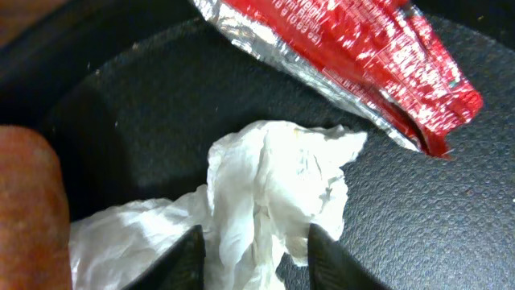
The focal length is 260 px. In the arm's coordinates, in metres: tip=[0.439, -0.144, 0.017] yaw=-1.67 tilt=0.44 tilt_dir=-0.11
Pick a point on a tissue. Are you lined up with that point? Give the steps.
Tissue: pixel (274, 190)
Going straight down, the gripper lands at: (255, 238)
Error right in the image: about 0.007 m
Error up in the image: about 0.018 m
Image right, in the arm's axes = (cos(yaw), sin(yaw)) = (cos(-1.67), sin(-1.67)) = (-0.099, -0.995)
Image up, in the arm's axes = (-sin(yaw), cos(yaw)) = (0.995, -0.099)
Move = error right * image right + error up * image up = 0.007 * (-0.099, -0.995) + 0.018 * (0.995, -0.099) = (0.017, -0.009) m
Target = tip + move = (0.439, -0.144) + (0.017, -0.009) = (0.456, -0.153) m
Length of the move = sqrt(0.017^2 + (-0.009)^2) = 0.019 m
Lined up (within 0.02 m)? 0.019 < 0.02, so yes
